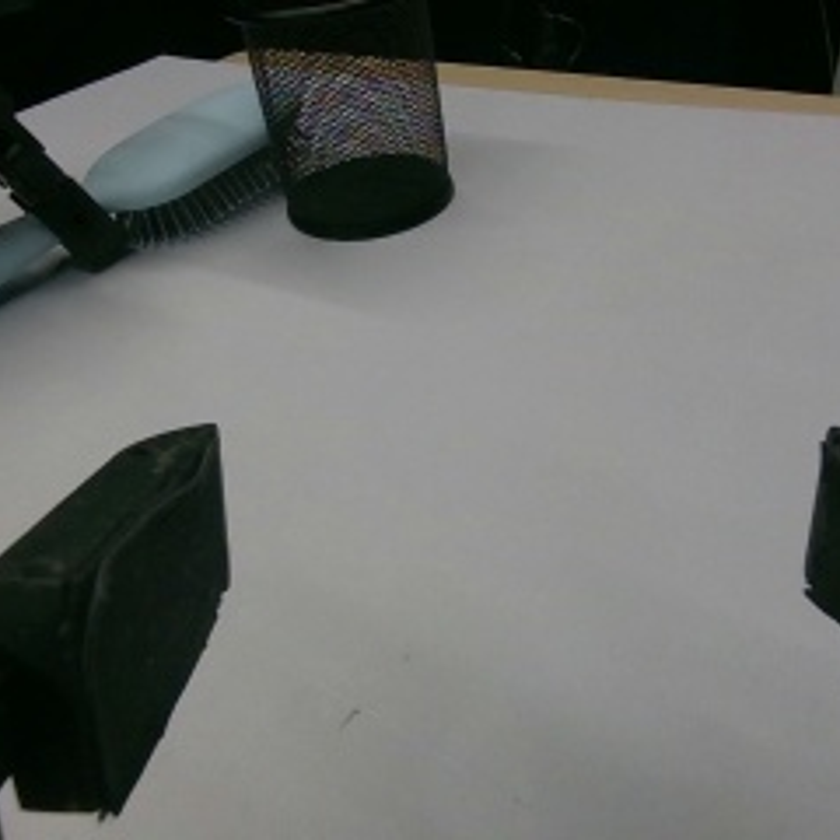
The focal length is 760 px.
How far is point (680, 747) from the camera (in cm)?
16.0
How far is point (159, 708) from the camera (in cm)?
7.6
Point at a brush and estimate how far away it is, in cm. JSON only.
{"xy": [187, 173], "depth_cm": 35.0}
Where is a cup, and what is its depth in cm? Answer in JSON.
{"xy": [341, 54], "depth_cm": 29.6}
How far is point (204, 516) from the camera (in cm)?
8.4
